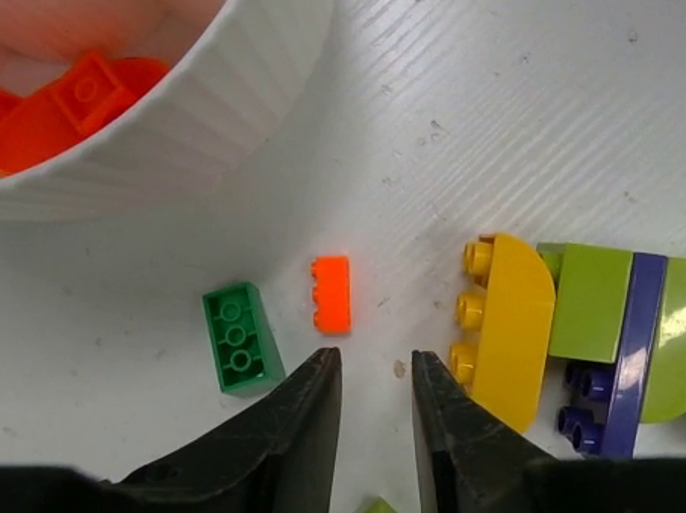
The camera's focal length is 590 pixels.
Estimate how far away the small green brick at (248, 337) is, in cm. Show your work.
Physical span ~ 1.8 cm
Edge pixels: (212, 349), (270, 330)
Span in the image = sqrt((270 - 212)**2 + (349 - 330)**2) = 61 px
Depth = focal length * physical span / span in the image = 590 * 1.8 / 61 = 17.4 cm
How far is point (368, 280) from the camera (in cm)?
19.2
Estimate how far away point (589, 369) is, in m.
0.17
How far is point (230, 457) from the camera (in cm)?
8.1
